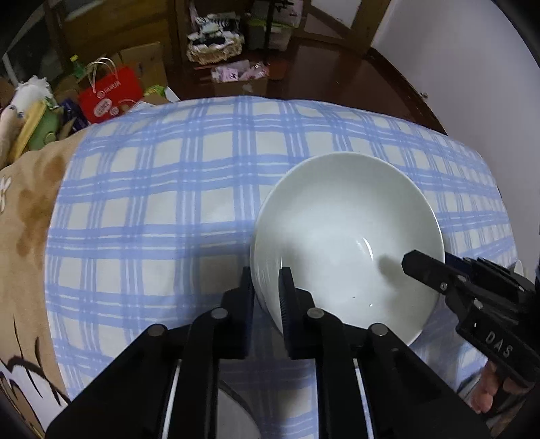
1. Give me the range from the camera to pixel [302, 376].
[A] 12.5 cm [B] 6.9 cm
[A]
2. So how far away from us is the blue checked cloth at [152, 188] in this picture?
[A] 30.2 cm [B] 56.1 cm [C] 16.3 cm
[C]
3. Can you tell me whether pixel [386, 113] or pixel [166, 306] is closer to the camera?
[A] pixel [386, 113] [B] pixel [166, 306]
[B]
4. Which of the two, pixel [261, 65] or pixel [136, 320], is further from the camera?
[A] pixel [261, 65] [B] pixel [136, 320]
[A]
